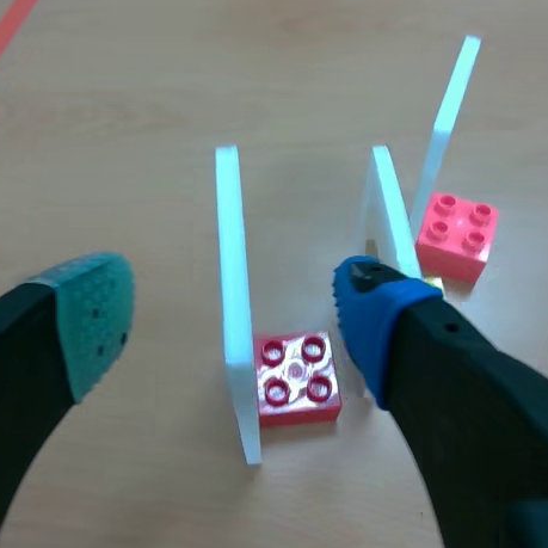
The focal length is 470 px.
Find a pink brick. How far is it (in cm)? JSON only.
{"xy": [456, 233], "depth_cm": 21.5}
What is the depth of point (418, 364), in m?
0.100
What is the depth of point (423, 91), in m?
0.306
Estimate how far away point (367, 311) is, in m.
0.116
